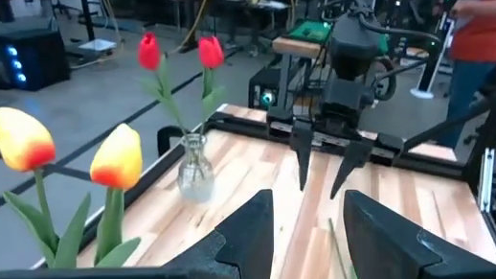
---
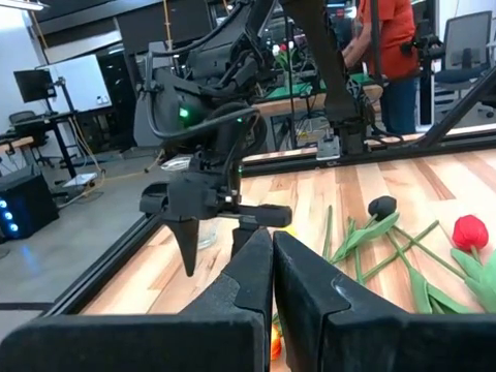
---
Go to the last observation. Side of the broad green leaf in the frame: right.
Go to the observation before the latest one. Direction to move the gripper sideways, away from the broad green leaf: right.
